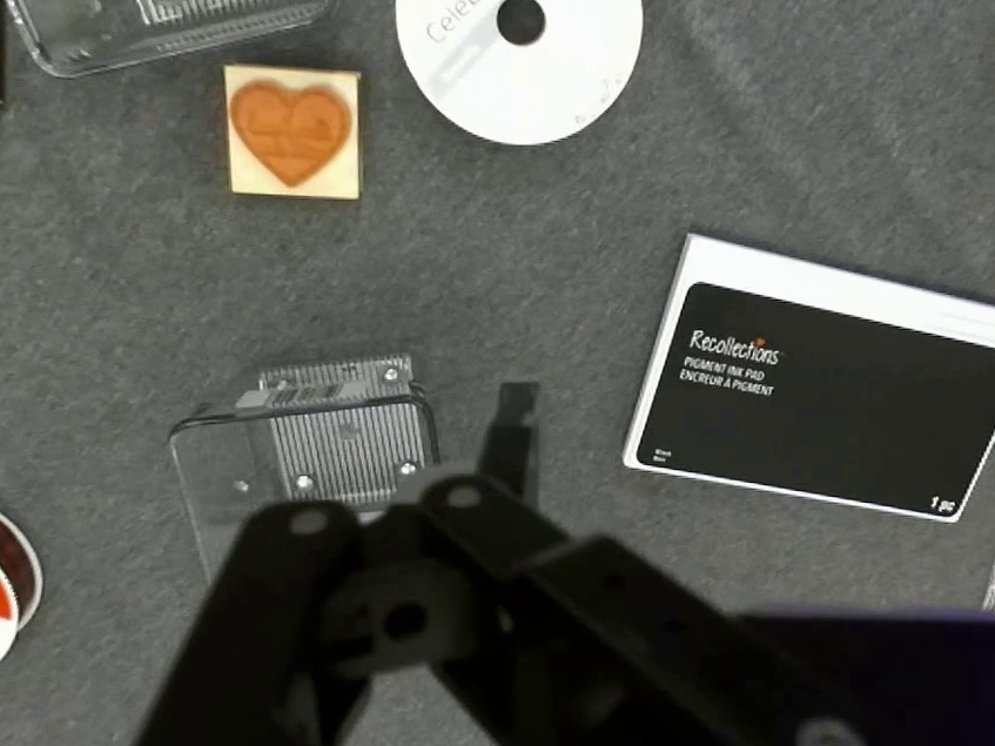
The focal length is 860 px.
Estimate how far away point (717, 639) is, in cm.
8.3
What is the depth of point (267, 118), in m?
0.35
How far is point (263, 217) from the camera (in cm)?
38.4
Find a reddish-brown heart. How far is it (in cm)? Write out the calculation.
Position in the image: (291, 125)
Endpoints: (254, 155), (322, 87)
Size in the image = √((322 - 254)² + (155 - 87)²) = 96 px
Actual size ≈ 4.0 cm
Depth = focal length · actual size / size in the image = 860 · 4.0 / 96 = 35.8 cm
